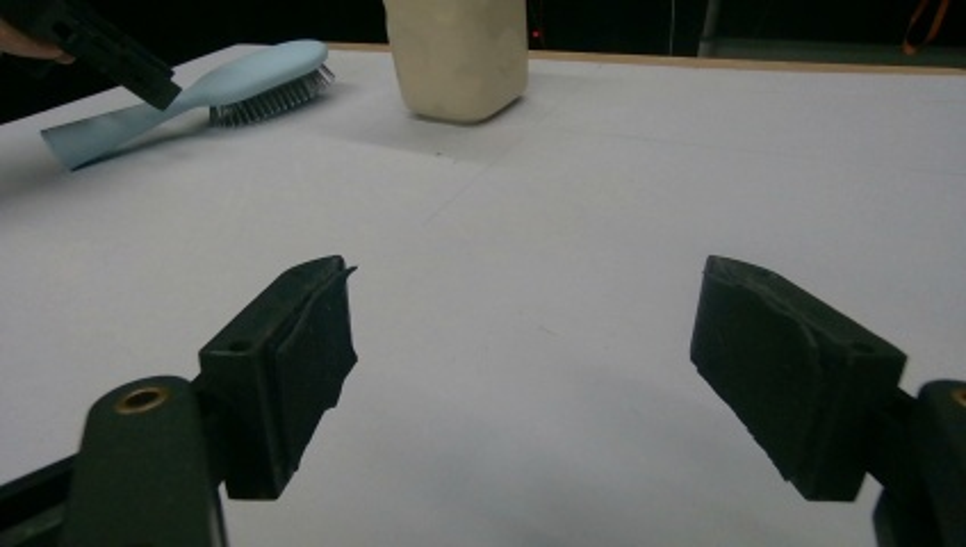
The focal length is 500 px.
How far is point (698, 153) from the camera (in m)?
0.290
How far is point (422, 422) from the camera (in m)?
0.163
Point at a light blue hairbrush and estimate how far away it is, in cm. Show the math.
Position in the image: (263, 85)
Endpoints: (59, 160), (322, 63)
Size in pixels = sqrt((322 - 59)^2 + (160 - 63)^2) = 280 px
Real size ≈ 20.8 cm
Depth = focal length * real size / size in pixels = 500 * 20.8 / 280 = 37.1 cm
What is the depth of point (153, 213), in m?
0.301
